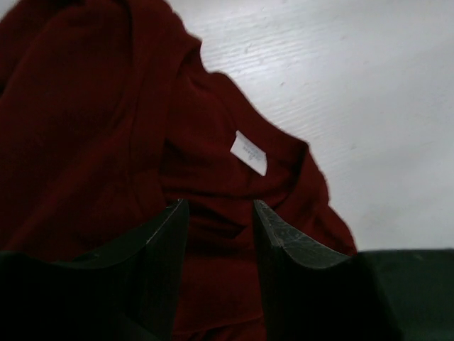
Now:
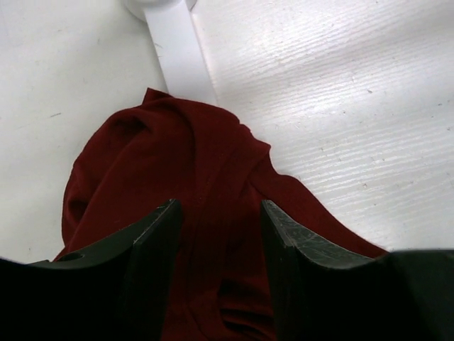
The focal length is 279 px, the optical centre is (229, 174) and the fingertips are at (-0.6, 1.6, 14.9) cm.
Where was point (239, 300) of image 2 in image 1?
[184, 179]
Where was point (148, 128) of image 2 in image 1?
[79, 2]
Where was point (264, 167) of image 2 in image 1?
[196, 62]
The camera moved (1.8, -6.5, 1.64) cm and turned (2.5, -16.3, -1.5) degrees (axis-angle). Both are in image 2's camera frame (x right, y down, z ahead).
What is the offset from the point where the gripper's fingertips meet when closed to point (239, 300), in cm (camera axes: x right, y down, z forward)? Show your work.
Match in image 1: (184, 179)
Lens distortion: small
Corrected for the turn = (184, 179) rotated by (-2.5, 16.3, 1.5) degrees = (264, 191)
Shift in y = 191 - 300 = -109 px
Pixels from centre = 191 - 174 = 17 px
Depth = (focal length * move down - pixels from centre * move ahead) / shift = (279 * (-6.5) - 17 * 1.64) / (-109) = (-1813.5 - 27.88) / (-109) = -1841.38 / (-109) = 16.9 cm
Right of the camera = (x - centre x) * depth / focal length = (239 - 229) * 16.9 / 279 = 0.6 cm
Down from the camera = (y - centre y) * depth / focal length = (300 - 174) * 16.9 / 279 = 7.6 cm
From the fingertips = (right, down, depth) - fingertips = (0.6, 7.6, 16.9) - (-0.6, 1.6, 14.9) = (1.2, 6.0, 2.0) cm
If I closed now, would that point be between the fingertips? no
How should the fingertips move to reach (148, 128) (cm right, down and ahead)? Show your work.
Match in image 1: (79, 2)
Lens distortion: small
Corrected for the turn = (79, 2) rotated by (-2.5, 16.3, 1.5) degrees = (176, 31)
Shift in y = 31 - 128 = -97 px
Pixels from centre = 31 - 174 = -143 px
Depth = (focal length * move down - pixels from centre * move ahead) / shift = (279 * (-6.5) - (-143) * 1.64) / (-97) = (-1813.5 - (-234.52)) / (-97) = -1578.98 / (-97) = 16.3 cm
Right of the camera = (x - centre x) * depth / focal length = (148 - 229) * 16.3 / 279 = -4.7 cm
Down from the camera = (y - centre y) * depth / focal length = (128 - 174) * 16.3 / 279 = -2.7 cm
From the fingertips = (right, down, depth) - fingertips = (-4.7, -2.7, 16.3) - (-0.6, 1.6, 14.9) = (-4.1, -4.3, 1.4) cm
If I closed now, would that point be between the fingertips? no
